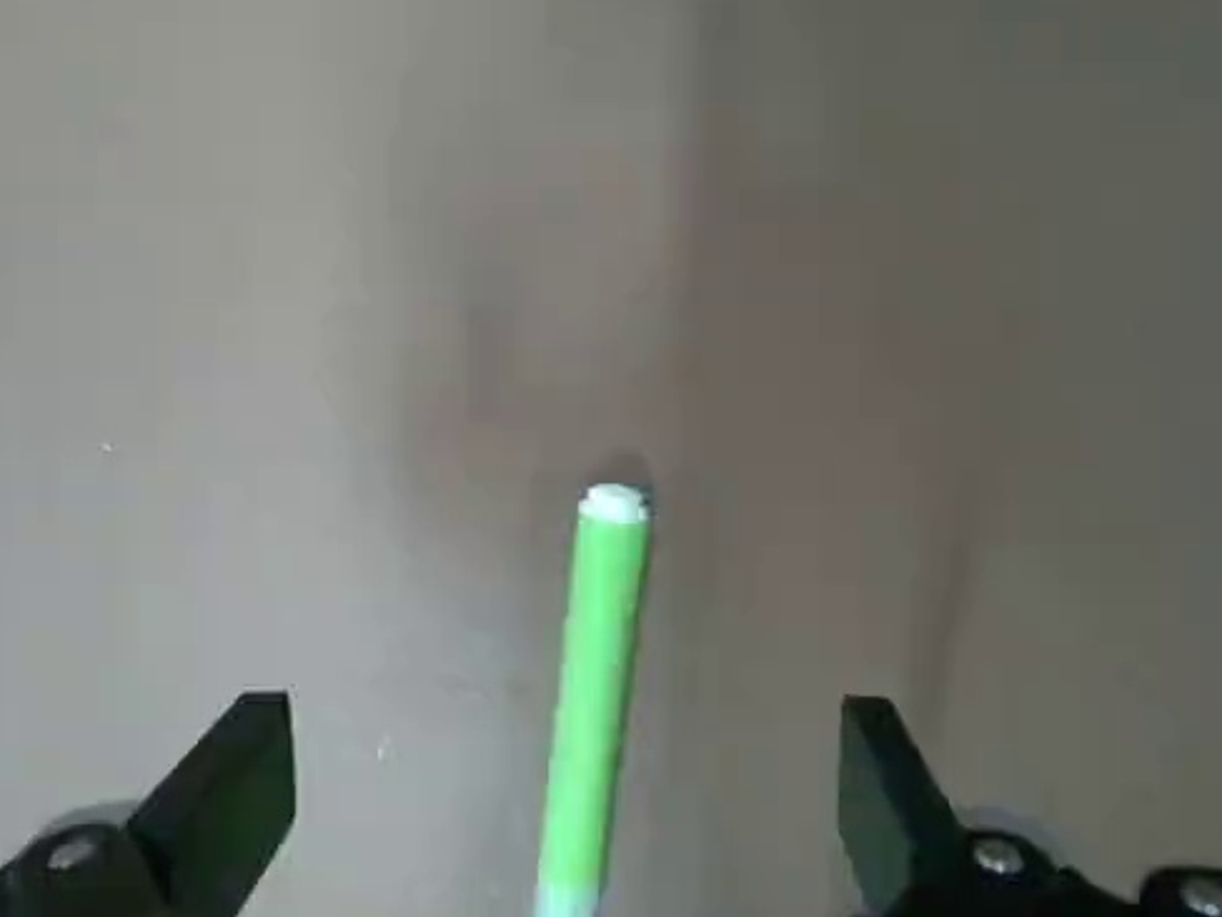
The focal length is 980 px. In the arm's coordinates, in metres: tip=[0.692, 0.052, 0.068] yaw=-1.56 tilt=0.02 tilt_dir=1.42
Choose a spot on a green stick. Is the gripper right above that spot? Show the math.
Green stick: pixel (594, 707)
Where the gripper would land: (588, 623)
Error right in the image ≈ 0.001 m
Error up in the image ≈ -0.018 m
Image right, in the arm's axes = (cos(yaw), sin(yaw)) = (cos(-1.56), sin(-1.56)) = (0.011, -1.000)
Image up, in the arm's axes = (-sin(yaw), cos(yaw)) = (1.000, 0.011)
Move = error right × image right + error up × image up = 0.001 × (0.011, -1.000) + (-0.018) × (1.000, 0.011) = (-0.018, -0.001) m
Target = tip + move = (0.692, 0.052) + (-0.018, -0.001) = (0.674, 0.051) m
Length of the move = √((-0.018)² + (-0.001)²) = 0.018 m
Lined up (within 0.02 m)? 0.018 < 0.02, so yes
